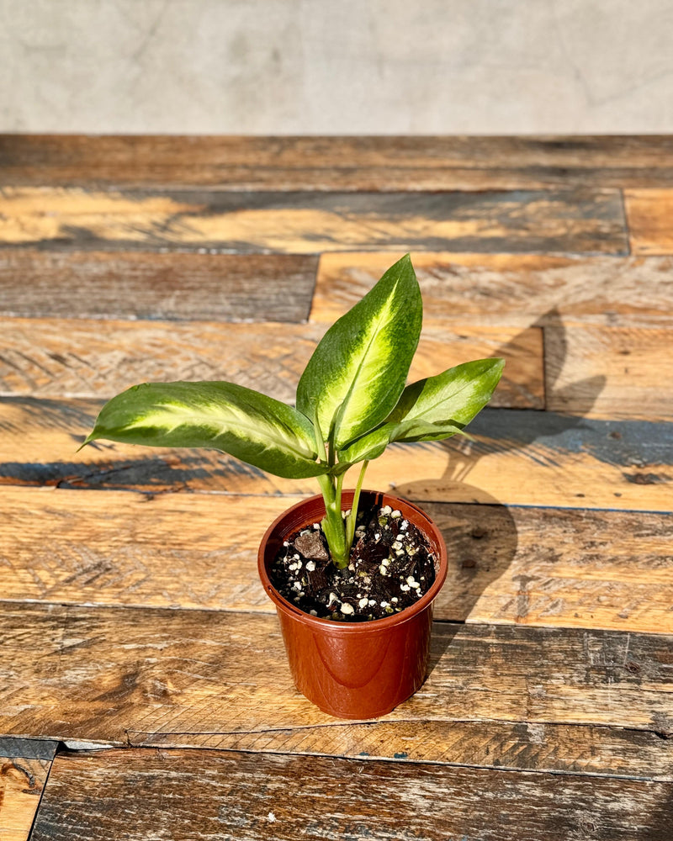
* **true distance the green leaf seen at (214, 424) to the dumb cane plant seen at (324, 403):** 8.4 cm
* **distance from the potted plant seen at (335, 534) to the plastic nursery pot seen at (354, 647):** 6.5 cm
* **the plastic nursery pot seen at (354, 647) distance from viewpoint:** 82.2 cm
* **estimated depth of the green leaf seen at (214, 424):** 75.1 cm
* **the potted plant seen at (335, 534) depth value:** 83.7 cm
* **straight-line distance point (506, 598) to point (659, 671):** 10.9 cm
